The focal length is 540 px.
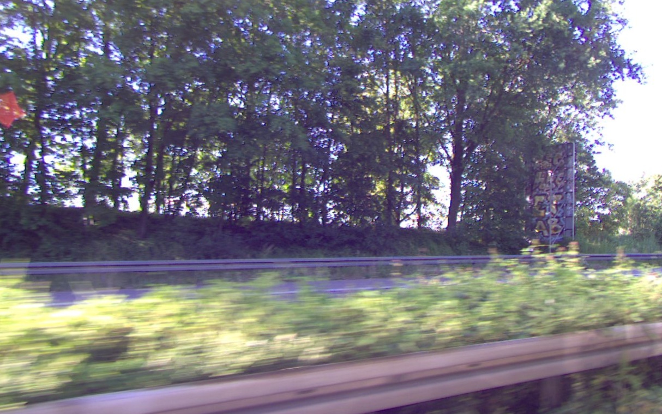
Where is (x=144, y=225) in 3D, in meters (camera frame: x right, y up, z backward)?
(-7.24, -0.68, -20.21)

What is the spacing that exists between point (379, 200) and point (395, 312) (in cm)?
2282

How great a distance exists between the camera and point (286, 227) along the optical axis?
885 inches

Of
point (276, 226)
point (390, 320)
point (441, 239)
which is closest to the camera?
point (390, 320)

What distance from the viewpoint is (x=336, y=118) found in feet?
68.3

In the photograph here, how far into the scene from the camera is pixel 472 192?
2858 centimetres

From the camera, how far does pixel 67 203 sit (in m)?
20.6

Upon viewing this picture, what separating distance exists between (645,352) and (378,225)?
20364 millimetres

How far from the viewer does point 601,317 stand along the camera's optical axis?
4331 mm

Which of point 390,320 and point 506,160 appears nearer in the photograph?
point 390,320

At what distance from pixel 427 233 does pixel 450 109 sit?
687 centimetres

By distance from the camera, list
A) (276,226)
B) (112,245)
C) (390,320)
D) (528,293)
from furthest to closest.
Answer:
1. (276,226)
2. (112,245)
3. (528,293)
4. (390,320)

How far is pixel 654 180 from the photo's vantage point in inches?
3129

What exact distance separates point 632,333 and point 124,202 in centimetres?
1723

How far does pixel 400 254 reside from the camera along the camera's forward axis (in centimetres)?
2183

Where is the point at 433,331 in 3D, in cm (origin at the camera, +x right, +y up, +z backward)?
(62, -74, -337)

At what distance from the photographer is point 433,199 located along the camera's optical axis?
3666cm

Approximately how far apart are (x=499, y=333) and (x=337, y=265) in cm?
1632

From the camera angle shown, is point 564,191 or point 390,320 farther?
point 564,191

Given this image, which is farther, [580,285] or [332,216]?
[332,216]

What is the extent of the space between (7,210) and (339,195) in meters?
13.4

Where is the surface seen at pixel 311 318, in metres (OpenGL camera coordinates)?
(-0.12, -0.63, -3.14)

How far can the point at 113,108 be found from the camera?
15.6 m
